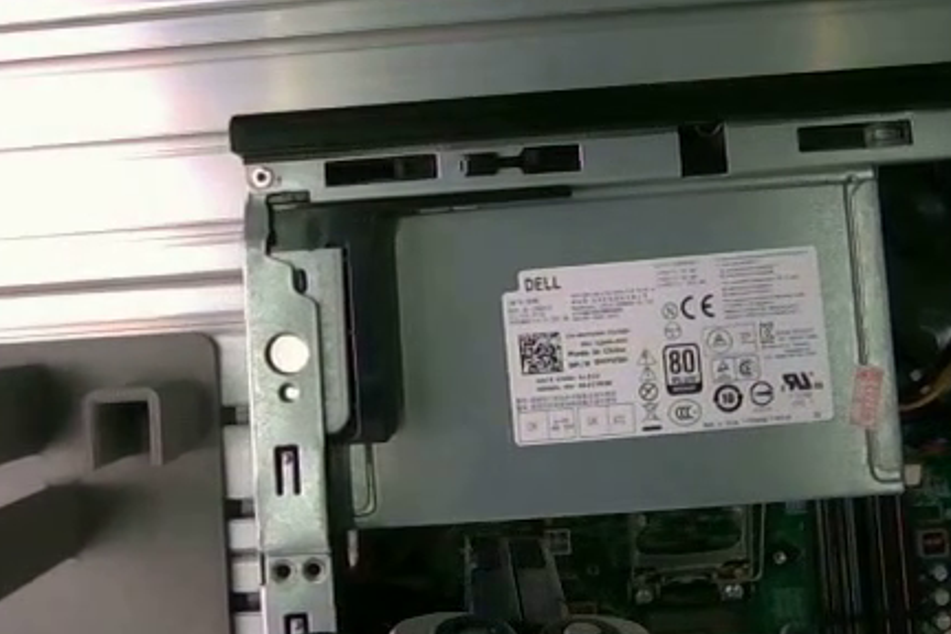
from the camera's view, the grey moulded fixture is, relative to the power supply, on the left.
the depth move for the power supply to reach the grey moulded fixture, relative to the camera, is farther
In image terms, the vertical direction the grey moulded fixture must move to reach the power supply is up.
